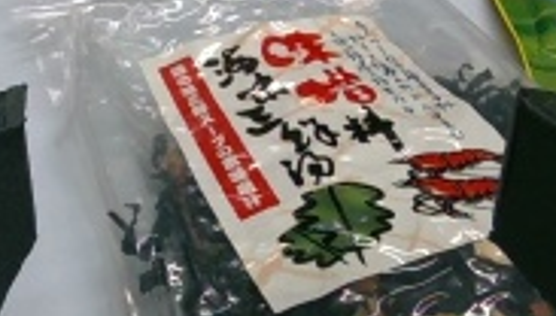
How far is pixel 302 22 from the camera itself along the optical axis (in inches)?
10.64

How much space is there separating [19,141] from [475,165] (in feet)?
0.506

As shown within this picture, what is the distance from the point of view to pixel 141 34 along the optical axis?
0.279 m

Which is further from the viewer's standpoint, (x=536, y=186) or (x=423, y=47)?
(x=423, y=47)

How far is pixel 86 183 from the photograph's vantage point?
0.722 ft

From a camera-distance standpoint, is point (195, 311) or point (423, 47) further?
point (423, 47)

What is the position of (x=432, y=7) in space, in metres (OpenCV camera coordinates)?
(0.073, -0.071, 0.320)

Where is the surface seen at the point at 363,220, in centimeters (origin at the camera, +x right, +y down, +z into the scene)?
(2.4, 1.8, 19.1)

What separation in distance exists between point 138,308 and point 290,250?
0.155 ft

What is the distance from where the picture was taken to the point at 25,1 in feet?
0.942

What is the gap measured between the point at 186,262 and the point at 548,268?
0.344 feet

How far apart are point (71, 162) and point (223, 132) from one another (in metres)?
0.055

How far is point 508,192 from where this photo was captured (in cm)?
11.0

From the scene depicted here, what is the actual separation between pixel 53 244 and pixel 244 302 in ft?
0.228

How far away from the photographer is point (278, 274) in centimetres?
17.7

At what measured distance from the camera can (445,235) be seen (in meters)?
0.190

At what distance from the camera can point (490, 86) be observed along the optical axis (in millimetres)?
256

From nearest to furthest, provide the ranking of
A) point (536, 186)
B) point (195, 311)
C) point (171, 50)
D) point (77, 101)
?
point (536, 186)
point (195, 311)
point (77, 101)
point (171, 50)

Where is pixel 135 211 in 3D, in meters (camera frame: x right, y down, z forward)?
(-0.046, 0.017, 0.209)

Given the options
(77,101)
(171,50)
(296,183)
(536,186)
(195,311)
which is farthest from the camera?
(171,50)

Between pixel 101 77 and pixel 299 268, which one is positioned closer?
pixel 299 268

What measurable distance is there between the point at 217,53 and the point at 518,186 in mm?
161

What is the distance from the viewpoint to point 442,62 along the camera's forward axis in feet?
0.946
